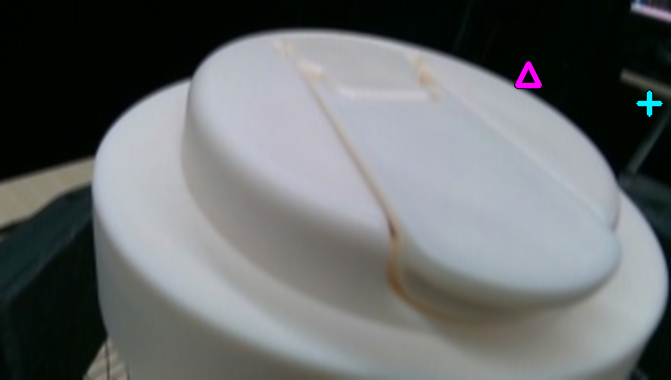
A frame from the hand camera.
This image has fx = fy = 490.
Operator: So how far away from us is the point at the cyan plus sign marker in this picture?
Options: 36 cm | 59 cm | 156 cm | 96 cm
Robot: 156 cm
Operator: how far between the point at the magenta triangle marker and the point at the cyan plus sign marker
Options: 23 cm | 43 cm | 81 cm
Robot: 43 cm
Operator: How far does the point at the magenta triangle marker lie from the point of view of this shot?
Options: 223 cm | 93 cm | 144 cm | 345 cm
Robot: 144 cm
